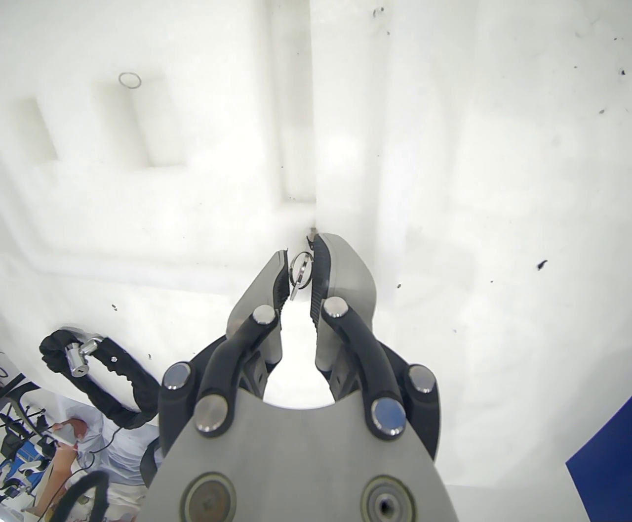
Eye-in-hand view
the point at (335, 245) distance from lens (metres): 0.114
3D dist the point at (140, 11) to the point at (423, 405) (metres): 0.198
camera-to-point at (139, 308) distance (metres): 0.255
the point at (139, 308)–the point at (68, 215) distance (metres): 0.121
additional distance the point at (543, 267) beyond the point at (140, 11) (metres): 0.046
range to the point at (68, 215) (metres): 0.175
